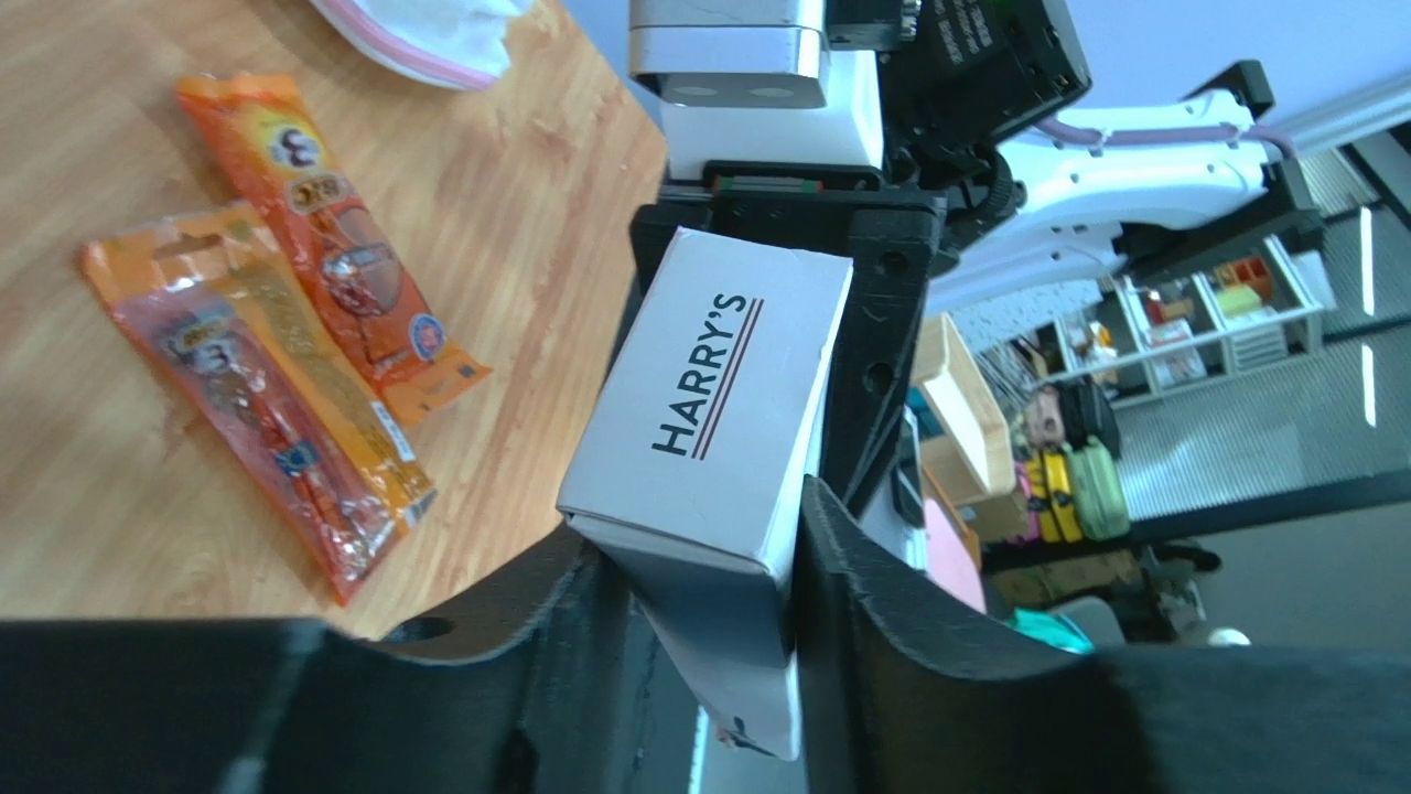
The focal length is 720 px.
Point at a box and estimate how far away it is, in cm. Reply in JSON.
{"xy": [702, 437], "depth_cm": 10.0}
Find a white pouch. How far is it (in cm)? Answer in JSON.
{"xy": [433, 40], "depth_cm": 41.2}
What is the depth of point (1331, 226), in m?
3.94
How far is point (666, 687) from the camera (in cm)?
47.5
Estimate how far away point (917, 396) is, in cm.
139.2
